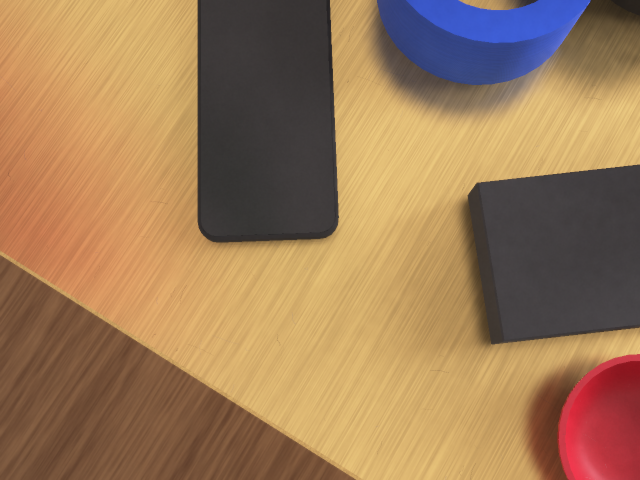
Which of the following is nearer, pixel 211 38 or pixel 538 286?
pixel 538 286

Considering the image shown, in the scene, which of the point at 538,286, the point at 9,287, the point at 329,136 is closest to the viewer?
the point at 538,286

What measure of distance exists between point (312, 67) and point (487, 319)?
0.159 meters

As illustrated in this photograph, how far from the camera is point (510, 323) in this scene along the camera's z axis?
331 millimetres

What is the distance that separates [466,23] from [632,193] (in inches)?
4.51

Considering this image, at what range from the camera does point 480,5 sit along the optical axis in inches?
15.39

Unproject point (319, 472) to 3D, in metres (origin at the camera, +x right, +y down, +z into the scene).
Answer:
(-0.001, 0.315, 0.961)

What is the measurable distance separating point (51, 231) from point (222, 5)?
15.1 centimetres

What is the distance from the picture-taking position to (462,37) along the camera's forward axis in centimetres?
33.6

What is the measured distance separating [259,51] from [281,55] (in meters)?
0.012

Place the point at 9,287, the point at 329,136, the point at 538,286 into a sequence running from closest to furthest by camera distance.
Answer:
the point at 538,286
the point at 329,136
the point at 9,287

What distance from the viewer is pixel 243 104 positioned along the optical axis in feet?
1.222

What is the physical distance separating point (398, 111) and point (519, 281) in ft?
0.367

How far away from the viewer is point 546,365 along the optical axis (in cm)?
35.2

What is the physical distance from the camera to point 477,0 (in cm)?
39.2

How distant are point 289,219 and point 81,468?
2.470 feet

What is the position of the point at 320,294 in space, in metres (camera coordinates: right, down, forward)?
(0.000, 0.028, 0.360)

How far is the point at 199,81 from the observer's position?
0.376m

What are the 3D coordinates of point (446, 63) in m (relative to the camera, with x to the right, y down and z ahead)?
(0.065, -0.091, 0.365)

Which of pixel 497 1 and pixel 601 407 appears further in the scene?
pixel 497 1

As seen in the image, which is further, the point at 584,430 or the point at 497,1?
the point at 497,1

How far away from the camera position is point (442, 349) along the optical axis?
35.4 cm

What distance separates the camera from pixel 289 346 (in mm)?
355
